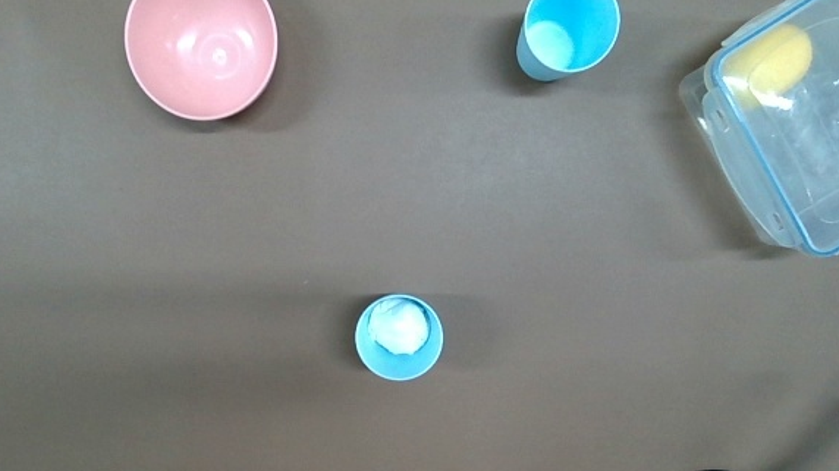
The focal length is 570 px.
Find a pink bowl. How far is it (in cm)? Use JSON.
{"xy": [201, 40], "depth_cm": 52.3}
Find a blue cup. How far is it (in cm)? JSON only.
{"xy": [571, 28], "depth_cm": 51.5}
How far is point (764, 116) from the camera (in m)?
0.469
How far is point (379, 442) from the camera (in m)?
0.595
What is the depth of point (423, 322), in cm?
56.0
